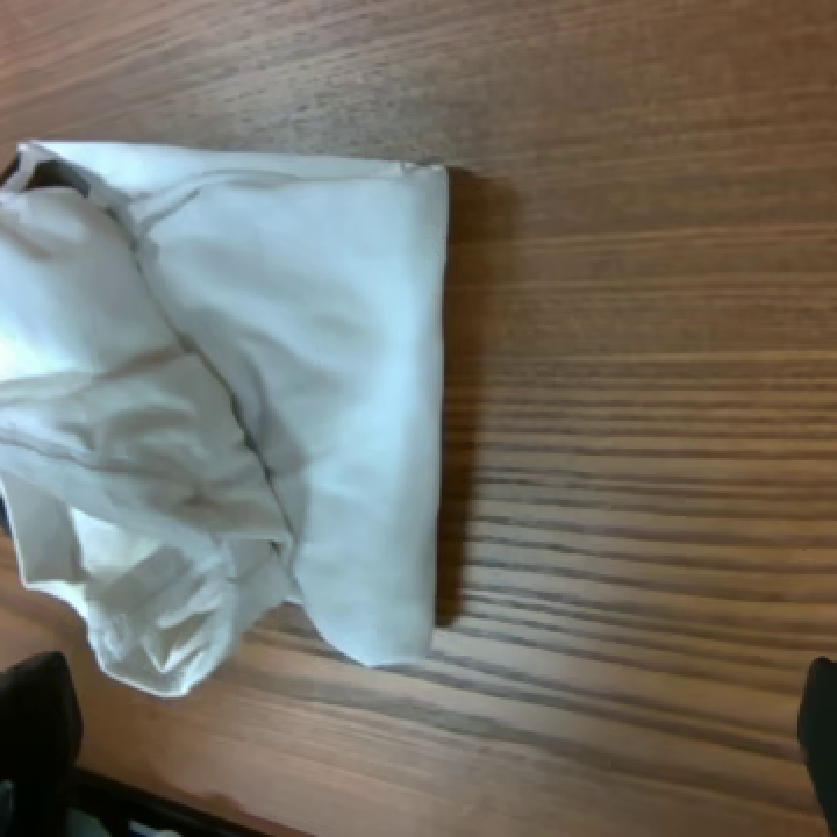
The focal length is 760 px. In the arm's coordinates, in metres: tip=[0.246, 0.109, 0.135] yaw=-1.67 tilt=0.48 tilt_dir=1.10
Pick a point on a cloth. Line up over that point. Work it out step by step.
Cloth: pixel (187, 312)
Where the gripper would land: (676, 420)
Error right in the picture ~ -0.148 m
Error up in the picture ~ 0.027 m
Picture right, in the arm's axes = (cos(yaw), sin(yaw)) = (cos(-1.67), sin(-1.67)) = (-0.099, -0.995)
Picture up, in the arm's axes = (-sin(yaw), cos(yaw)) = (0.995, -0.099)
Move = error right * picture right + error up * picture up = -0.148 * (-0.099, -0.995) + 0.027 * (0.995, -0.099) = (0.042, 0.145) m
Target = tip + move = (0.246, 0.109) + (0.042, 0.145) = (0.288, 0.254) m
Distance to move = sqrt(0.042**2 + 0.145**2) = 0.151 m
Lined up before the move (within 0.02 m)? 0.151 >= 0.02, so no
